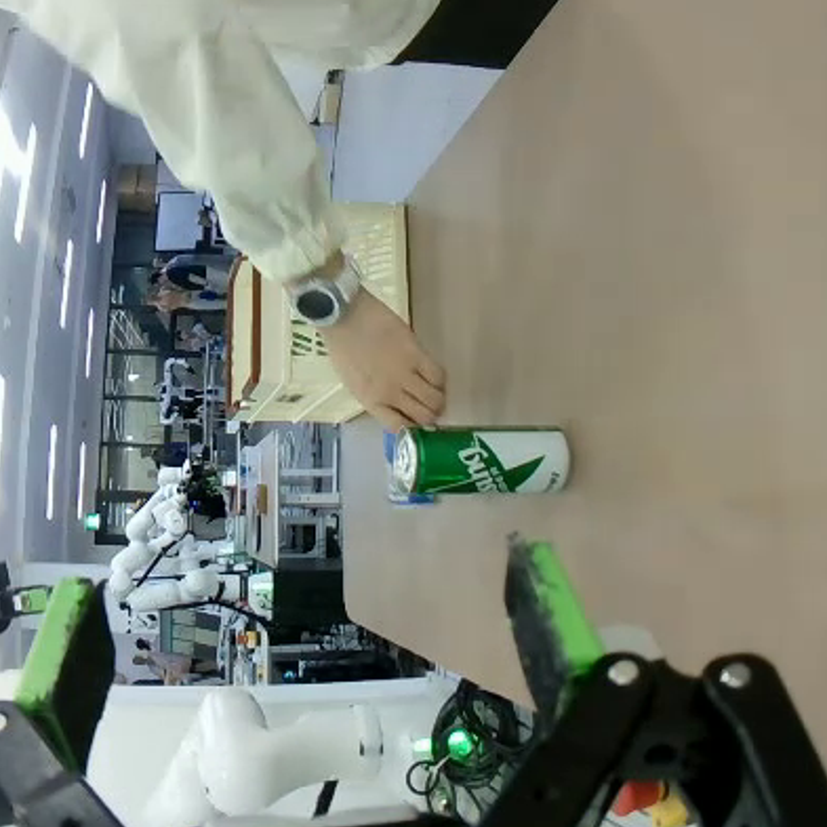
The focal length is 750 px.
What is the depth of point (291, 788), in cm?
93.7
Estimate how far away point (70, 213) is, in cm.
469.9
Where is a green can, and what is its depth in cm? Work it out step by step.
Pixel: (482, 459)
Edges: (480, 428), (480, 493)
Span in the image = 493 - 428 = 65 px
True span ≈ 5.0 cm
Depth = focal length · true span / span in the image = 750 · 5.0 / 65 = 57.7 cm
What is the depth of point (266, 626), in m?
2.630
